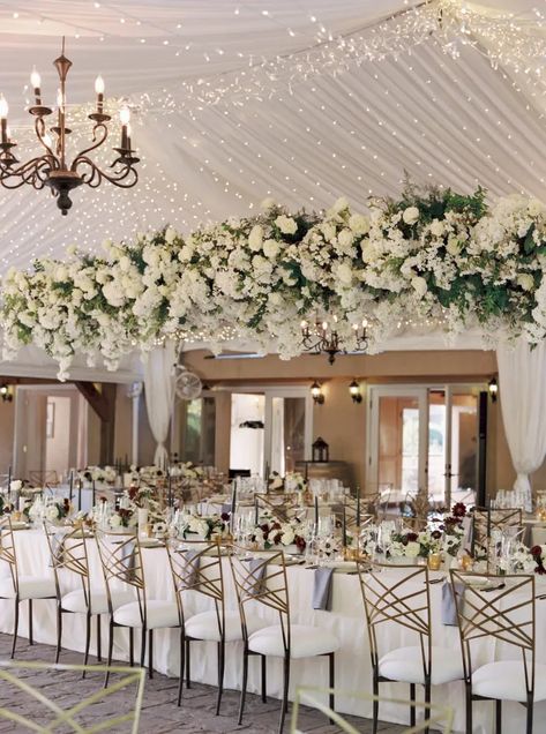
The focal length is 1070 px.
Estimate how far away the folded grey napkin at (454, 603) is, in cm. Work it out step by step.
Edge pixels: (453, 582), (450, 626)
Actual span ≈ 26.4 cm
Span in pixels = √((453 - 450)² + (626 - 582)²) = 44 px
Distance = focal length × actual span / span in pixels = 1070 × 26.4 / 44 = 642.0 cm
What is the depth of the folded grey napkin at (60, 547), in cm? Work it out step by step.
Edge pixels: (60, 528), (55, 566)
Actual span ≈ 30.0 cm
Span in pixels = √((60 - 55)² + (566 - 528)²) = 38 px
Distance = focal length × actual span / span in pixels = 1070 × 30.0 / 38 = 844.7 cm
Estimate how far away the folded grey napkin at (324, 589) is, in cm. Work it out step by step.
Edge pixels: (324, 566), (321, 611)
Actual span ≈ 28.9 cm
Span in pixels = √((324 - 321)² + (611 - 566)²) = 45 px
Distance = focal length × actual span / span in pixels = 1070 × 28.9 / 45 = 687.2 cm
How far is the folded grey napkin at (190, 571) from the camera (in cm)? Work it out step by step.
Edge pixels: (192, 548), (189, 589)
Actual span ≈ 28.3 cm
Span in pixels = √((192 - 189)² + (589 - 548)²) = 41 px
Distance = focal length × actual span / span in pixels = 1070 × 28.3 / 41 = 738.6 cm
